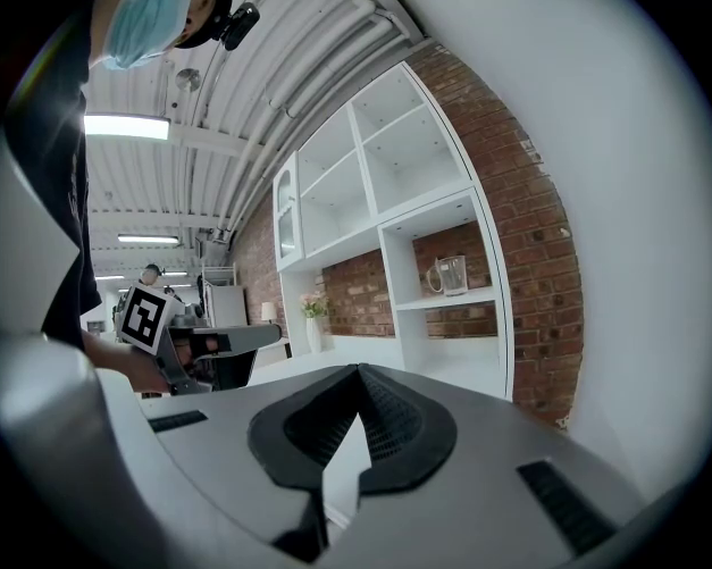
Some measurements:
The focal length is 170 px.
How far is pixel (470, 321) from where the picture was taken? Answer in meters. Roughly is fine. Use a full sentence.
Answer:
From where the picture was taken, pixel (470, 321) is about 0.6 m away.
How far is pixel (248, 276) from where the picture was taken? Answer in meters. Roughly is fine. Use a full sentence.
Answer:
From where the picture was taken, pixel (248, 276) is about 2.6 m away.
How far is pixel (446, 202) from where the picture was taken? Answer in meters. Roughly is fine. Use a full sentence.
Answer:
From where the picture was taken, pixel (446, 202) is about 0.4 m away.
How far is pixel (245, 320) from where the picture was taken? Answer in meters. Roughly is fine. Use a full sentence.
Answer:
From where the picture was taken, pixel (245, 320) is about 2.6 m away.
